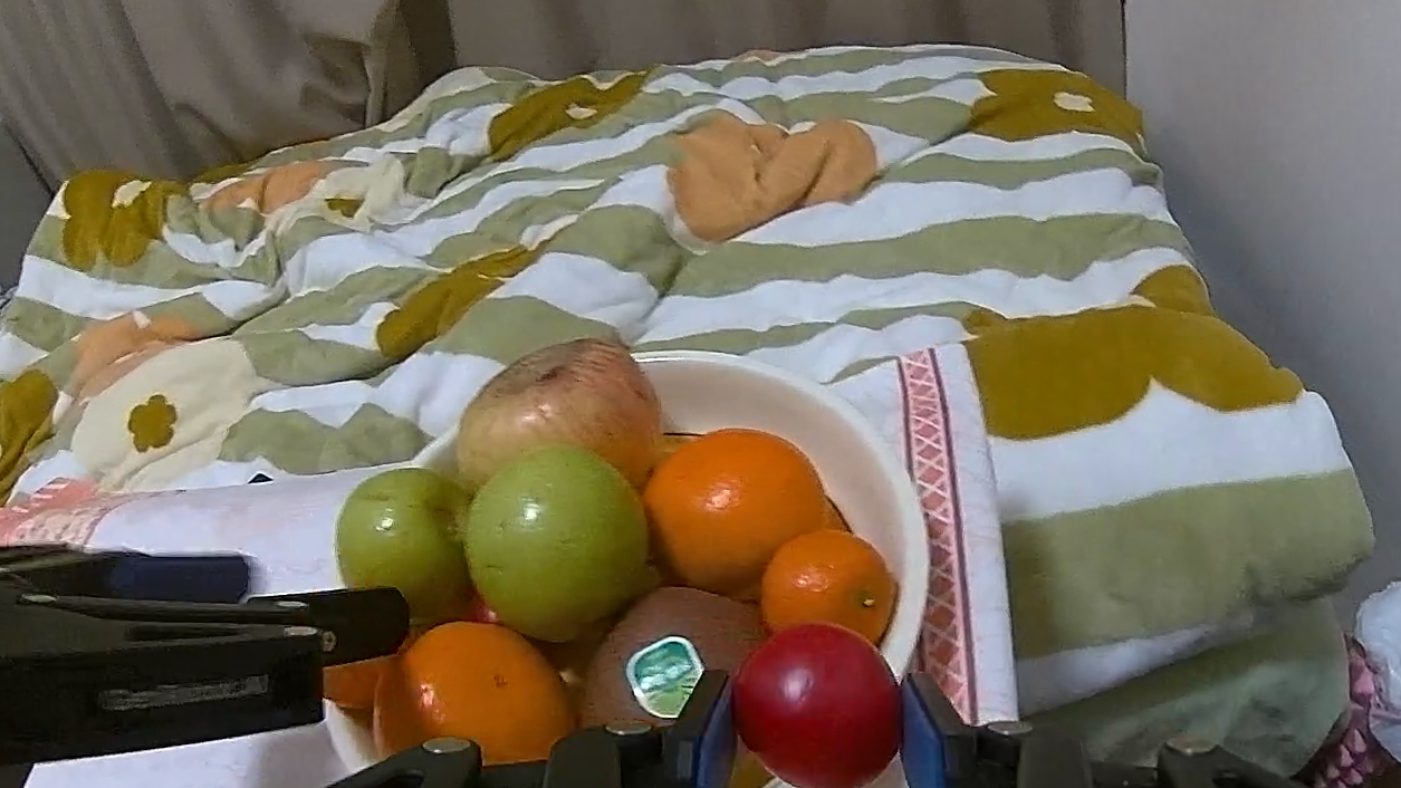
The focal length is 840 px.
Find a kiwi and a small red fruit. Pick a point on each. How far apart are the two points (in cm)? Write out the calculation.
Kiwi: at (642, 655), depth ≈ 21.1 cm
Small red fruit: at (815, 701), depth ≈ 12.9 cm
Difference across the image ≈ 4.5 cm
Depth difference = 21.1 - 12.9 = 8.2 cm
Distance = sqrt(difference across the image^2 + depth difference^2) = sqrt(4.5^2 + 8.2^2) = 9.4 cm
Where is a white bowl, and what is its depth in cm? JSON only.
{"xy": [703, 388], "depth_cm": 31.3}
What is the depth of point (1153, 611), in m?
0.414
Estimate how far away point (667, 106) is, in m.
0.980
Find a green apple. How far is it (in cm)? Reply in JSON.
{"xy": [555, 529], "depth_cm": 21.8}
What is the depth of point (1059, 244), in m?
0.688
